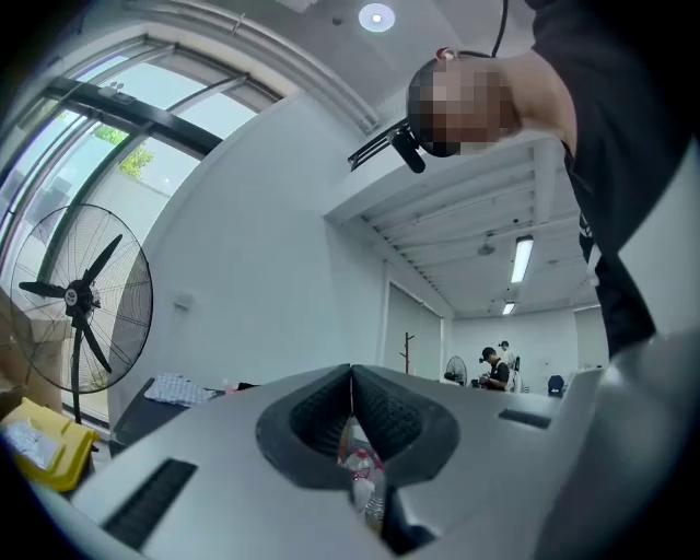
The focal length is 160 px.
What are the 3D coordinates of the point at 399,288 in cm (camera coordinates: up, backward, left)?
(-15.1, -298.8, -91.0)

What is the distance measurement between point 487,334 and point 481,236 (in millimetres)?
4146

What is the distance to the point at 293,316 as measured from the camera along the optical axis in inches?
56.91

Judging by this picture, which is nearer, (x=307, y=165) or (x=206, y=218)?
(x=206, y=218)

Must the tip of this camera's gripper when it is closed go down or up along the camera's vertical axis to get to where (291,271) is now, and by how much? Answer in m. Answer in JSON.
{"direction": "up", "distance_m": 0.132}

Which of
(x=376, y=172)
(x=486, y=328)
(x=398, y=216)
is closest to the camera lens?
(x=376, y=172)

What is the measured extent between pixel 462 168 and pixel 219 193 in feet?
7.75

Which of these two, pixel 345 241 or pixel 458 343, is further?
pixel 458 343

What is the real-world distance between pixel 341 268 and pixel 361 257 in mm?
434

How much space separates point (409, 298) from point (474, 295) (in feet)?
7.51

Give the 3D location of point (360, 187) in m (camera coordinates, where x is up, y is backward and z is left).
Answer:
(0.918, -1.507, -0.095)

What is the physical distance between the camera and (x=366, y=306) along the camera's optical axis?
2.18 metres

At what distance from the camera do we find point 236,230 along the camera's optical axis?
1.20 metres

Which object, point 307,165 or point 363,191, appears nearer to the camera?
point 363,191

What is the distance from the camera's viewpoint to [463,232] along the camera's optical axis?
7.038 feet

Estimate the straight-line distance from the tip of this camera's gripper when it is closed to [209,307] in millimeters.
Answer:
1354

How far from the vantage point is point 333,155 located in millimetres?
2276

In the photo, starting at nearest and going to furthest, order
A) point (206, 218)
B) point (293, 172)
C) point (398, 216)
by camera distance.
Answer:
point (206, 218) < point (293, 172) < point (398, 216)

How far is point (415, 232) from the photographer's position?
2399 millimetres

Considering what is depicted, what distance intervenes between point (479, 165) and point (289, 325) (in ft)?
8.12

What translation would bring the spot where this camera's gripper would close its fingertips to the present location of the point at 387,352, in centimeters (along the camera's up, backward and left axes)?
(-112.1, -239.1, -58.8)

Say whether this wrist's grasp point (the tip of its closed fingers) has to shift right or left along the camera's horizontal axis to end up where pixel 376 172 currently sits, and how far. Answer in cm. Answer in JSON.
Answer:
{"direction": "right", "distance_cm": 23.6}

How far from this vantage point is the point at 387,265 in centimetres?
268.0

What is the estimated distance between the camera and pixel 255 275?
1266mm

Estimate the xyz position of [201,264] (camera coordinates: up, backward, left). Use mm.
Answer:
(118, -978, 1103)

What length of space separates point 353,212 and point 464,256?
7.238ft

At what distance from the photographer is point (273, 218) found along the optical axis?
146.4 centimetres
